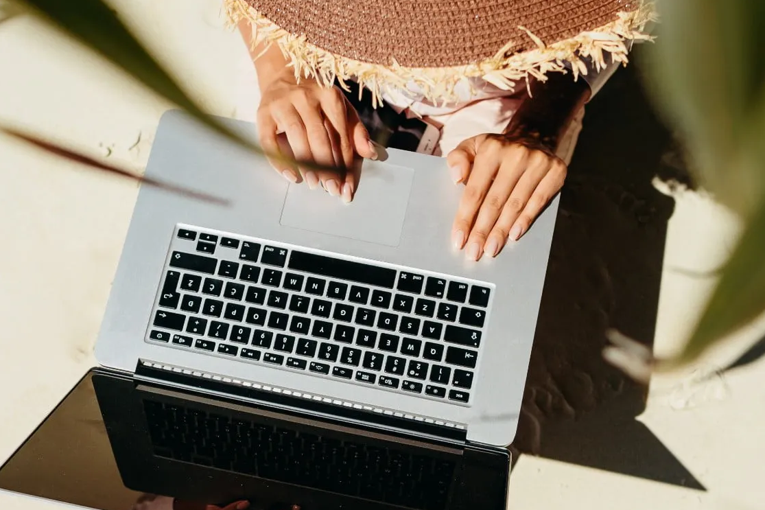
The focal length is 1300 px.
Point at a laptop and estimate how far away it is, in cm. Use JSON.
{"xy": [303, 368], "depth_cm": 106.5}
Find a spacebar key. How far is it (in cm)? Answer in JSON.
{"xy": [342, 268], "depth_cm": 108.3}
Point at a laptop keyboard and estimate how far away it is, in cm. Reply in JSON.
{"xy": [321, 314], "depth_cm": 107.4}
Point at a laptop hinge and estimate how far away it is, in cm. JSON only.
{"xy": [307, 403], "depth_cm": 106.5}
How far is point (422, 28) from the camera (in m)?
0.940
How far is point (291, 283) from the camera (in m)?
1.079
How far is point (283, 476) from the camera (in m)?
1.034
